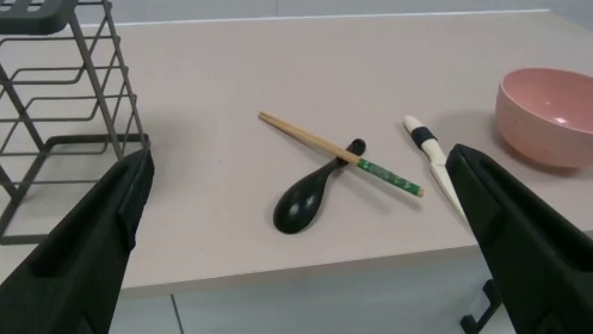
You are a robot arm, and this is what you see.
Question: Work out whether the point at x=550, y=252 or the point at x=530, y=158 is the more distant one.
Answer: the point at x=530, y=158

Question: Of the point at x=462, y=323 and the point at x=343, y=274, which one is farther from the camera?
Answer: the point at x=462, y=323

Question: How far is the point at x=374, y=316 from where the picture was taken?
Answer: approximately 45.7 cm

